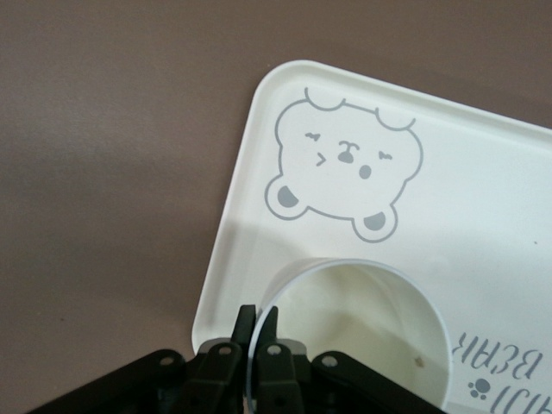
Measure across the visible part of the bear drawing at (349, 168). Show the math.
True size ≈ 9.2 cm
Edges: (277, 147), (406, 185)
Apparent size = √((406 − 277)² + (185 − 147)²) = 134 px
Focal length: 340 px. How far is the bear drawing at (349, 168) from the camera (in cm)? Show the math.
Depth = focal length × true size / apparent size = 340 × 9.2 / 134 = 23.3 cm
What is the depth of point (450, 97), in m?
0.231
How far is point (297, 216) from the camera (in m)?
0.231
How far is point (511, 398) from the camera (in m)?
0.239
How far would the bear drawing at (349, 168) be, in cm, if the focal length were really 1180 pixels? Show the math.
Depth = focal length × true size / apparent size = 1180 × 9.2 / 134 = 81.0 cm
